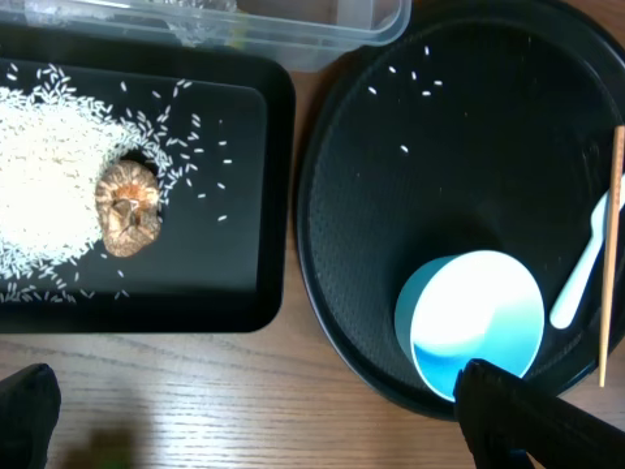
After going 0.14 m forward, am I still short of the cup?
[A] Yes
[B] No
Answer: [A] Yes
How deep is the shallow black rectangular tray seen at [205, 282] relative to the fingertips, in the gripper's pointing direction?
[A] 0.306 m
[B] 0.203 m
Answer: [B] 0.203 m
Is the cup on the left or right of the gripper as seen in the photo?
[A] right
[B] left
Answer: [A] right
